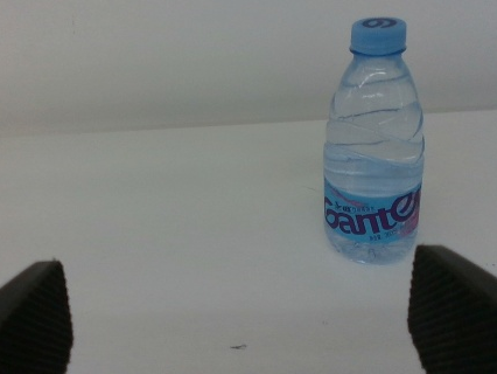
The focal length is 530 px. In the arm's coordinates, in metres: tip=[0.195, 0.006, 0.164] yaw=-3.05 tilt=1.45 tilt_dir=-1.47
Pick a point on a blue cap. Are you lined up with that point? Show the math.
Blue cap: pixel (378, 33)
Spot straight below the gripper: below the picture
Error right in the picture: about 0.084 m
Error up in the picture: about 0.217 m
Picture right, in the arm's axes = (cos(yaw), sin(yaw)) = (cos(-3.05), sin(-3.05)) = (-0.996, -0.091)
Picture up, in the arm's axes = (-sin(yaw), cos(yaw)) = (0.091, -0.996)
Move = error right * picture right + error up * picture up = 0.084 * (-0.996, -0.091) + 0.217 * (0.091, -0.996) = (-0.064, -0.224) m
Goal = tip + move = (0.195, 0.006) + (-0.064, -0.224) = (0.131, -0.218) m
Length of the move = sqrt((-0.064)^2 + (-0.224)^2) = 0.233 m
Lined up (within 0.02 m)? 0.233 >= 0.02, so no
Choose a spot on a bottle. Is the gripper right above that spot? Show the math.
Bottle: pixel (373, 151)
Spot straight below the gripper: below the picture
Error right in the picture: about 0.083 m
Error up in the picture: about 0.206 m
Picture right, in the arm's axes = (cos(yaw), sin(yaw)) = (cos(-3.05), sin(-3.05)) = (-0.996, -0.091)
Picture up, in the arm's axes = (-sin(yaw), cos(yaw)) = (0.091, -0.996)
Move = error right * picture right + error up * picture up = 0.083 * (-0.996, -0.091) + 0.206 * (0.091, -0.996) = (-0.064, -0.213) m
Goal = tip + move = (0.195, 0.006) + (-0.064, -0.213) = (0.131, -0.207) m
Length of the move = sqrt((-0.064)^2 + (-0.213)^2) = 0.222 m
Lined up (within 0.02 m)? 0.222 >= 0.02, so no
